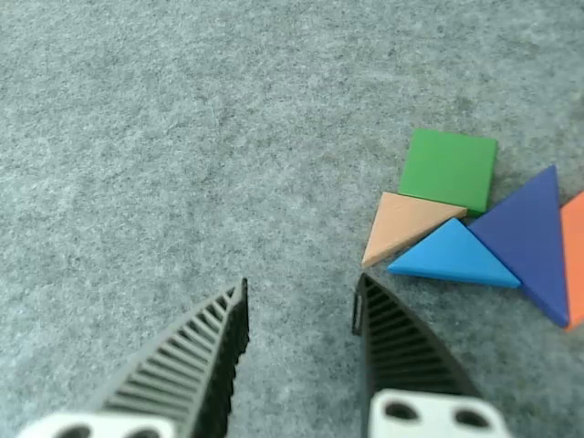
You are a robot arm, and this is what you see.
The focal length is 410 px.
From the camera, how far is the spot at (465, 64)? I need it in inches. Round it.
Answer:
8 inches
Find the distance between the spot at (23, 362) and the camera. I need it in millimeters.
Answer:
181 millimeters
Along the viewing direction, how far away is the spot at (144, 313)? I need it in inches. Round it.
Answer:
7 inches
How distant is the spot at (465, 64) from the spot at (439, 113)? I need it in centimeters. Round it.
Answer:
3 centimeters
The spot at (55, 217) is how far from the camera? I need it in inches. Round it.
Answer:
8 inches
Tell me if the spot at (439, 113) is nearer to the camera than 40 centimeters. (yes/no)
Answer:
Yes
